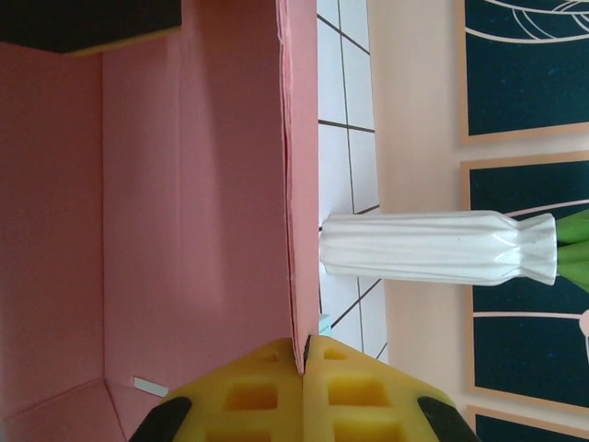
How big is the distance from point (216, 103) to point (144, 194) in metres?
0.05

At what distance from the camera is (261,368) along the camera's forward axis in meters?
0.07

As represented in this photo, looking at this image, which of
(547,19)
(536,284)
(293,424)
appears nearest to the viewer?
(293,424)

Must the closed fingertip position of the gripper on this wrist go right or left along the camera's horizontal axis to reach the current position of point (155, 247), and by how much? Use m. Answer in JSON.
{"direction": "left", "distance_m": 0.058}

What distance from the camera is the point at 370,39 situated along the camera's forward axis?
0.48 metres

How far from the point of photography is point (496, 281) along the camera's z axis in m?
0.28

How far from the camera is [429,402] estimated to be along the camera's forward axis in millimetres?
61

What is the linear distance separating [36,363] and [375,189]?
41.7 cm

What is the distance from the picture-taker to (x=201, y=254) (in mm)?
136

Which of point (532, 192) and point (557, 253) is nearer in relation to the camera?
point (557, 253)

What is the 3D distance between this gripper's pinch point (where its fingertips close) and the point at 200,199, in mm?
71

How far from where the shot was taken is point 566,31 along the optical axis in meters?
0.41

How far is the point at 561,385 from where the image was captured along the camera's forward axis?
0.46 m

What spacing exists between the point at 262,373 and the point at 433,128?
482 mm

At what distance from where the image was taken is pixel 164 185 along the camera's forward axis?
14.2 centimetres

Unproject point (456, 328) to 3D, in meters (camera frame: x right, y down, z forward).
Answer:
(0.230, 0.146, 0.512)

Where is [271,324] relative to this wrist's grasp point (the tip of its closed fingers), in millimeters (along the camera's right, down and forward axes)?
(-10, -1, 30)

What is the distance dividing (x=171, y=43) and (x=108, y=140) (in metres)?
0.05

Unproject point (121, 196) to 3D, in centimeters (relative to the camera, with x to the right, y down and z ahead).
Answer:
(-7.3, -1.2, 15.2)

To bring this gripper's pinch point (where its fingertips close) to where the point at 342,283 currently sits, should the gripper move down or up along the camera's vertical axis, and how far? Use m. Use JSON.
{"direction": "down", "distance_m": 0.027}

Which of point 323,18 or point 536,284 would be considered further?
point 536,284

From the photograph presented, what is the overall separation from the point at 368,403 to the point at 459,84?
1.604ft

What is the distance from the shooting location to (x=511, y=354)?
0.48 metres

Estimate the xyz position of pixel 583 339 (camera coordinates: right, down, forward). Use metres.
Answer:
(0.357, 0.141, 0.445)

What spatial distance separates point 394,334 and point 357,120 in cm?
32.0

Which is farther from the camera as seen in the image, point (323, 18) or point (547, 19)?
point (547, 19)

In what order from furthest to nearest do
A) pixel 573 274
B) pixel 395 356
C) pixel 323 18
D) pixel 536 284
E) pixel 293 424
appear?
1. pixel 395 356
2. pixel 536 284
3. pixel 323 18
4. pixel 573 274
5. pixel 293 424
